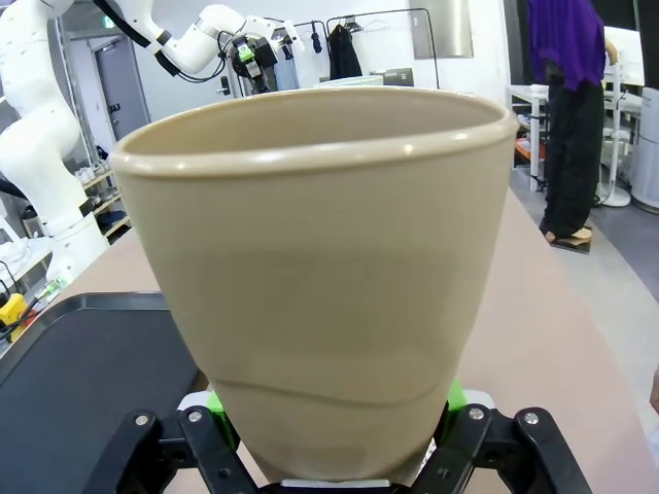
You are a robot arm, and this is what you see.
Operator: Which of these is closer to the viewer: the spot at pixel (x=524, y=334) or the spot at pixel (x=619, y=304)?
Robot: The spot at pixel (x=524, y=334).
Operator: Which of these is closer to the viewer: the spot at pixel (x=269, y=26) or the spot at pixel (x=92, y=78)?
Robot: The spot at pixel (x=269, y=26).
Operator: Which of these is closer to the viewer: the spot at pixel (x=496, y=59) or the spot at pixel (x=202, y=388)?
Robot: The spot at pixel (x=202, y=388).
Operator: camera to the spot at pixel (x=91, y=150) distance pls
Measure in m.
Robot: 3.00 meters.
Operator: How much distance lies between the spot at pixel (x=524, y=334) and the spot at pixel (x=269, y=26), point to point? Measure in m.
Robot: 0.73 meters.
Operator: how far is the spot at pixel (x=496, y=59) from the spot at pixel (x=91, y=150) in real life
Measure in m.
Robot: 4.18 meters.
